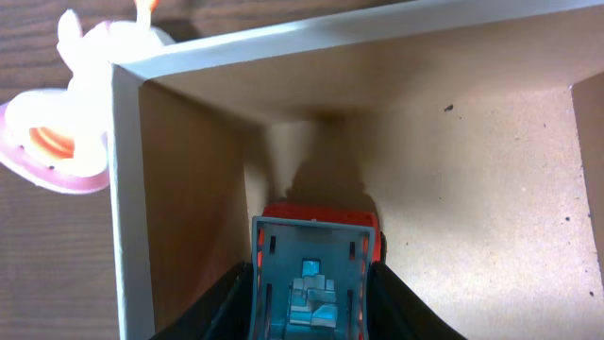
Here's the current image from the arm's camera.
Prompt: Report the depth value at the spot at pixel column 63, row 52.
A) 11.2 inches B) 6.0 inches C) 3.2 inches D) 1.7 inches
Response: B)

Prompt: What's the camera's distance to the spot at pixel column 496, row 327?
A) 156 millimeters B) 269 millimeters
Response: A)

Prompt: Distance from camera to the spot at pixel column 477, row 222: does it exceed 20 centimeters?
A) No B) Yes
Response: A)

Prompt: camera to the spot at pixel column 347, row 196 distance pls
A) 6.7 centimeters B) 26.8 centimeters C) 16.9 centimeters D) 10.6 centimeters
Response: C)

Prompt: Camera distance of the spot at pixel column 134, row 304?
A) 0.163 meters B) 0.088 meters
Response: B)

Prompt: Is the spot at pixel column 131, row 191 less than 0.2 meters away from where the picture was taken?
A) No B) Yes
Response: B)

